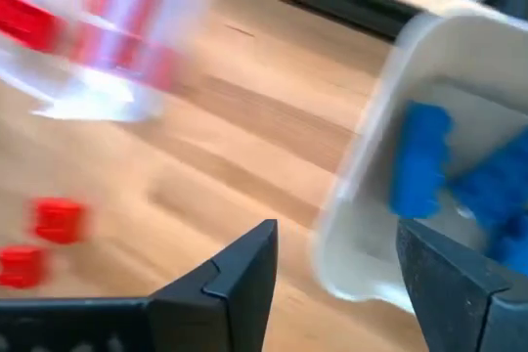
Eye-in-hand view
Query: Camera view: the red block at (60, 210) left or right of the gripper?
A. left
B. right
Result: A
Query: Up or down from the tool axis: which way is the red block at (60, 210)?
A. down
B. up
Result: A
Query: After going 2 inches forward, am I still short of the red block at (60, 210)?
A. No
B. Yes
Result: B
